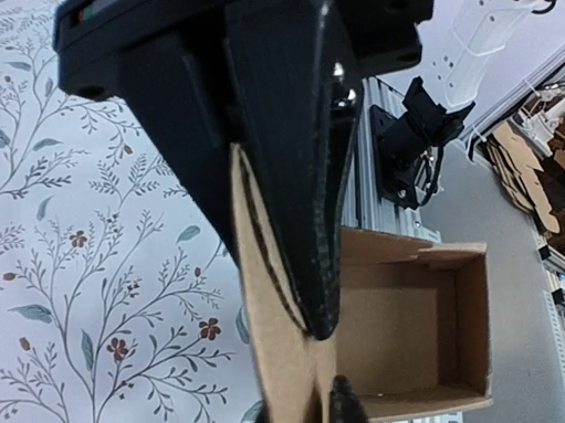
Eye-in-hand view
Centering the tool tip on the carton at pixel 408,342 calls for a sideways translation of 2.6 inches right.
In camera coordinates, the carton at pixel 408,342 has a depth of 9.6 inches.
